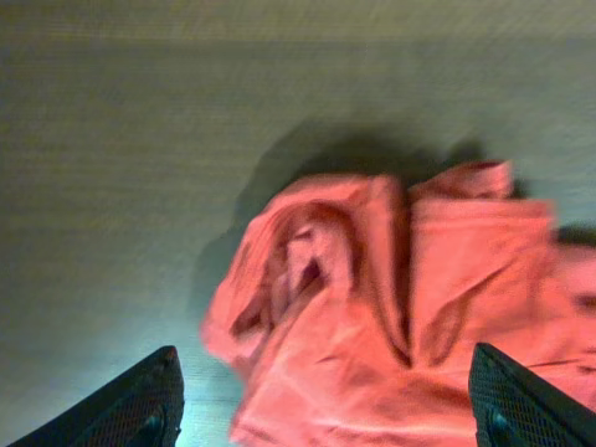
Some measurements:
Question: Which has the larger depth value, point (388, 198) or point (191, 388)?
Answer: point (191, 388)

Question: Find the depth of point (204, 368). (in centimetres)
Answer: roughly 31.5 cm

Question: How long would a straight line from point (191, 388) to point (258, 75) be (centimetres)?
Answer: roughly 23.9 cm

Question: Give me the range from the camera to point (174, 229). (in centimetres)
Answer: roughly 29.7 cm

